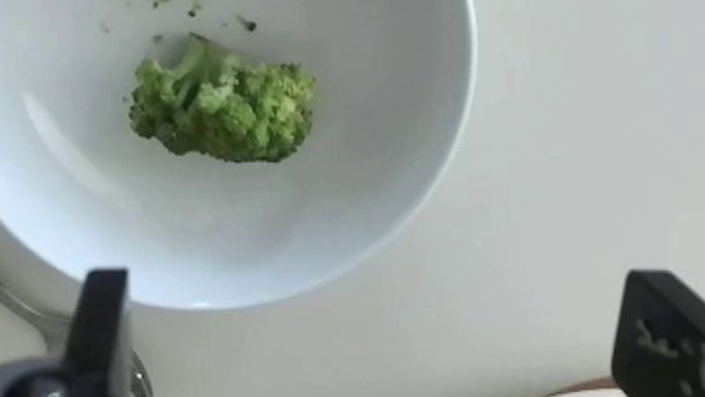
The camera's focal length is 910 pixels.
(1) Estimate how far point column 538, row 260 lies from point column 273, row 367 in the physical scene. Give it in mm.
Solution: about 126 mm
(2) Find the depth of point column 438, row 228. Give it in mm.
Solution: about 397 mm
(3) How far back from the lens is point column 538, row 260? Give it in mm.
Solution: about 410 mm
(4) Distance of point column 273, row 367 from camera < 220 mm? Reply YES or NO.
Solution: NO
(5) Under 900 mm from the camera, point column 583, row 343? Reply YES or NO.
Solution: YES
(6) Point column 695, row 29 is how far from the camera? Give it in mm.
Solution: about 380 mm
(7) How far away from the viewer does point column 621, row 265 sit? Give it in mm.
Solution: about 418 mm
